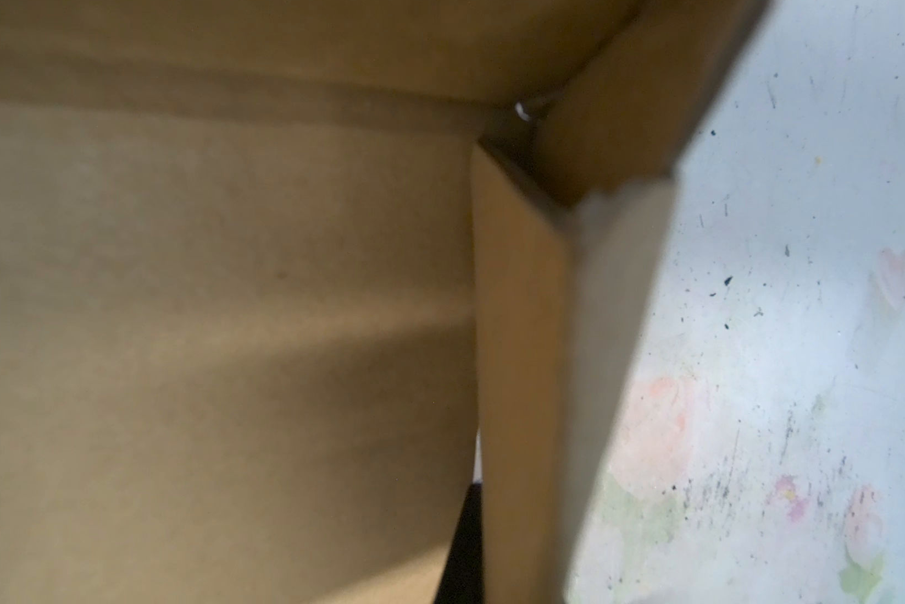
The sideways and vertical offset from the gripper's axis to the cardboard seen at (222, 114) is 56 millimeters to the left and 83 millimeters up.
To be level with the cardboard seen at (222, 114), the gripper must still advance 20 millimeters.
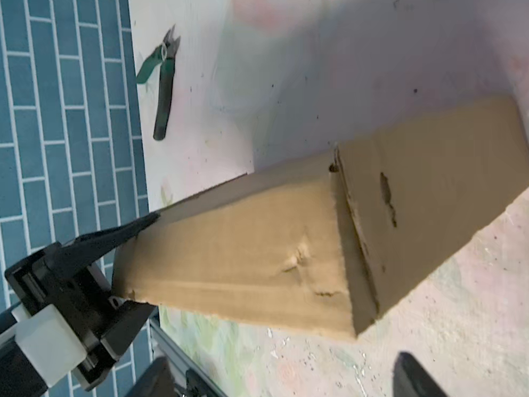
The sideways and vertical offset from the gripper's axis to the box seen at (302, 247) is 9 millimeters to the right and 11 millimeters up.
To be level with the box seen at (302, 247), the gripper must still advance 34 millimeters.
